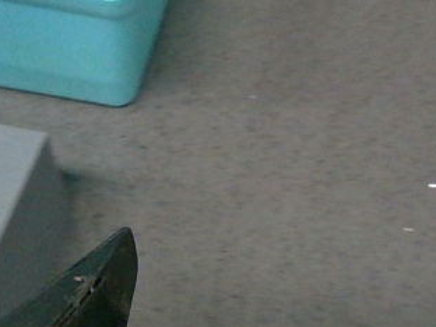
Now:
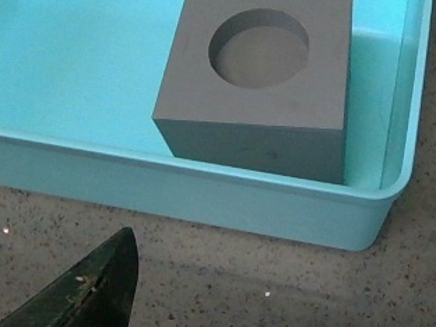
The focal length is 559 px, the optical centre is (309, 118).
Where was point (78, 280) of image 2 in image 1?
on the gripper
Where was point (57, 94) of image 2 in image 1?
out of view
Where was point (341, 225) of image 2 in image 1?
[96, 55]
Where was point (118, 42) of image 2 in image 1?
out of view
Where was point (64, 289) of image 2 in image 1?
on the gripper
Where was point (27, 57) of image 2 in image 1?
out of view
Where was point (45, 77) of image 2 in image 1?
out of view
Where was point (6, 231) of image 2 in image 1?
out of view
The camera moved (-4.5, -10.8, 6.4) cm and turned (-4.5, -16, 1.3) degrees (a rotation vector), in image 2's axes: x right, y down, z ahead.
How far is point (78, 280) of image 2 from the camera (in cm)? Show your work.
In image 1: it moves with the camera, so can't triangulate
Depth ≈ 8.2 cm
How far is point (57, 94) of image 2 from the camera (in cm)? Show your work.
In image 1: out of view, so can't triangulate
Depth ≈ 36.6 cm
